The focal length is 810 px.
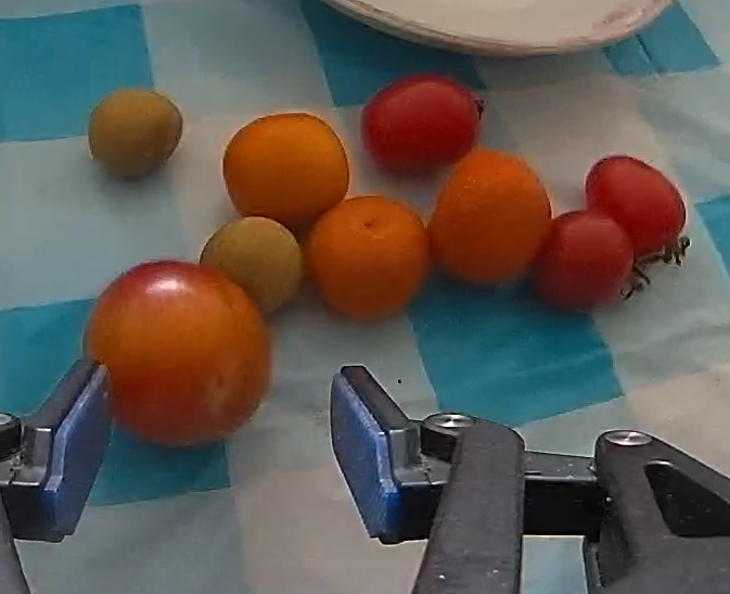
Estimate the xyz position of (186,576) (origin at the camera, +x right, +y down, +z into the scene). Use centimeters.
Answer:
(-4.0, 6.7, 18.1)

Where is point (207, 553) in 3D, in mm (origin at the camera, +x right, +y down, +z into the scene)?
(-35, 62, 185)

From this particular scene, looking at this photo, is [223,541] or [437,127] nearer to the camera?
[223,541]

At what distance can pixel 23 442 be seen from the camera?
0.108 m

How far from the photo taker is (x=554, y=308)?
0.774 feet

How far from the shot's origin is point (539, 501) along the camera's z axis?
0.106 m

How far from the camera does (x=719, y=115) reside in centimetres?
28.9

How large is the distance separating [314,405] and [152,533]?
0.053 metres

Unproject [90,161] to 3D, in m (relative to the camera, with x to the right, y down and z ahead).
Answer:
(-0.082, -0.040, 0.230)

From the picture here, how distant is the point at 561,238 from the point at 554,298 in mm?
17

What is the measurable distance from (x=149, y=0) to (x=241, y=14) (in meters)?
0.034

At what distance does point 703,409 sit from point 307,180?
136mm

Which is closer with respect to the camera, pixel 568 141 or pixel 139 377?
pixel 139 377

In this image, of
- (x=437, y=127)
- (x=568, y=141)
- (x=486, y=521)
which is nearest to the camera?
(x=486, y=521)

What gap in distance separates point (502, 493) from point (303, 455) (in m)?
0.114

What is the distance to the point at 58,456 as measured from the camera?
10.8cm

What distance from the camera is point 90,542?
179 millimetres

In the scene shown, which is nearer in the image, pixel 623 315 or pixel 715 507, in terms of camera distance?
pixel 715 507

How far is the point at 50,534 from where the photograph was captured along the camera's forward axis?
103mm

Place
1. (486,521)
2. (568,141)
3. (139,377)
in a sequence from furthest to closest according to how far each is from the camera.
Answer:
(568,141) → (139,377) → (486,521)

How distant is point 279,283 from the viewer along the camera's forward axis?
0.208 meters

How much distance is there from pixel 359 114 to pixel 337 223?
0.063m

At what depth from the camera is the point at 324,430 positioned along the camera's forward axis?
20.6 cm
